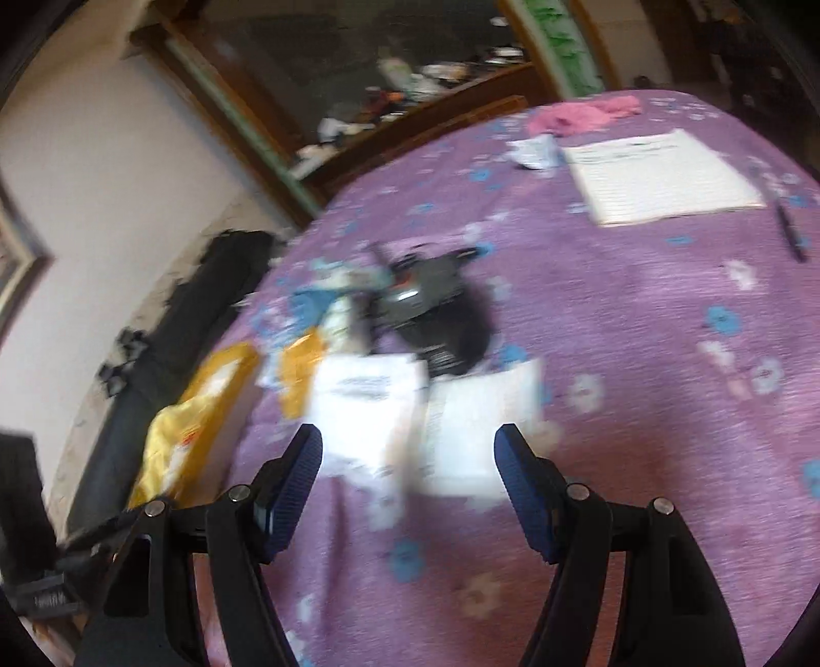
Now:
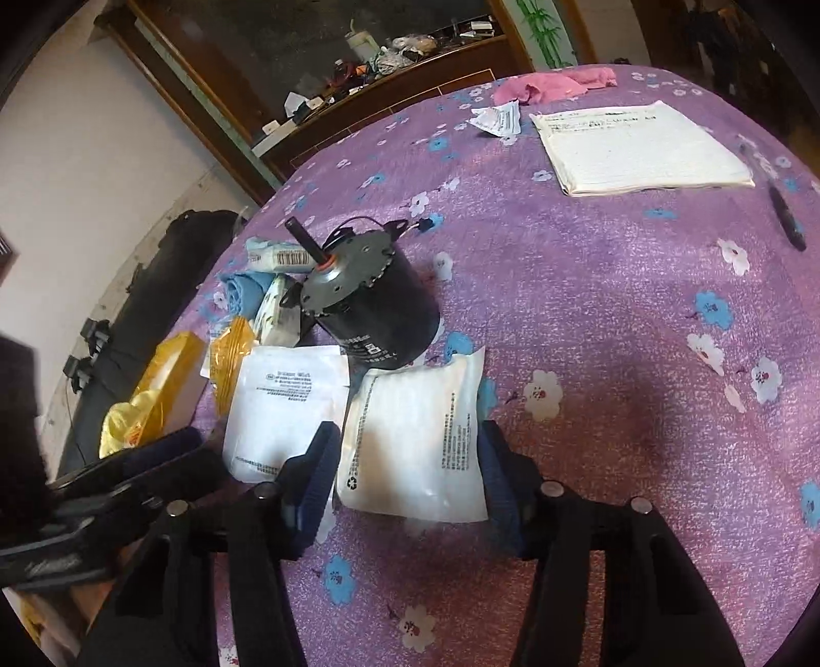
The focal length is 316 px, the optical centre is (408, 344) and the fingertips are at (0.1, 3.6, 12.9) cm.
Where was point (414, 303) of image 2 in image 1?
[476, 320]
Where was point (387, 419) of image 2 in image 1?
[460, 416]
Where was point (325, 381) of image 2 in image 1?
[401, 384]
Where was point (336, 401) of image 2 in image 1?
[413, 401]
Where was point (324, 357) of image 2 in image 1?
[400, 364]
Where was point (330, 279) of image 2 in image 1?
[407, 297]
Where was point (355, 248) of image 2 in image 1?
[427, 271]
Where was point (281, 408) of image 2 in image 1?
[358, 408]
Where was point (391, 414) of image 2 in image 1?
[465, 412]
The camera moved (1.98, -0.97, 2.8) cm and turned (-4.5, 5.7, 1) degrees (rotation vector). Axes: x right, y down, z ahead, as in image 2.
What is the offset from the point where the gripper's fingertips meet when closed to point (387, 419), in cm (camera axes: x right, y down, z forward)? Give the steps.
Match in image 1: (460, 416)
Lens distortion: small
Without the rotation = (460, 416) rotated by (4.5, -5.7, -1) degrees = (429, 389)
Disparity in x = 429 - 387 = 42 px
Pixels from centre = 429 - 408 = 21 px
Depth = (focal length * move right - pixels from centre * move ahead) / disparity = (316 * 1.98 - 21 * 2.8) / 42 = (625.68 - 58.8) / 42 = 566.88 / 42 = 13.5 cm
Right of the camera = (x - centre x) * depth / focal length = (387 - 408) * 13.5 / 316 = -0.9 cm
Down from the camera = (y - centre y) * depth / focal length = (419 - 344) * 13.5 / 316 = 3.2 cm
From the fingertips = (right, down, depth) - fingertips = (-0.9, 3.2, 13.5) - (0.1, 3.6, 12.9) = (-1.0, -0.4, 0.6) cm
Between the fingers? maybe
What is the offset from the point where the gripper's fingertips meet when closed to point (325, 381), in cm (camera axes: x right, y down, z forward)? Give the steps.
Match in image 1: (401, 384)
Lens distortion: small
Without the rotation = (401, 384) rotated by (4.5, -5.7, -1) degrees = (370, 360)
Disparity in x = 370 - 325 = 45 px
Pixels from centre = 370 - 408 = -38 px
Depth = (focal length * move right - pixels from centre * move ahead) / disparity = (316 * 1.98 - (-38) * 2.8) / 45 = (625.68 - (-106.4)) / 45 = 732.08 / 45 = 16.3 cm
Right of the camera = (x - centre x) * depth / focal length = (325 - 408) * 16.3 / 316 = -4.3 cm
Down from the camera = (y - centre y) * depth / focal length = (381 - 344) * 16.3 / 316 = 1.9 cm
From the fingertips = (right, down, depth) - fingertips = (-4.3, 1.9, 16.3) - (0.1, 3.6, 12.9) = (-4.4, -1.7, 3.4) cm
Between the fingers? no
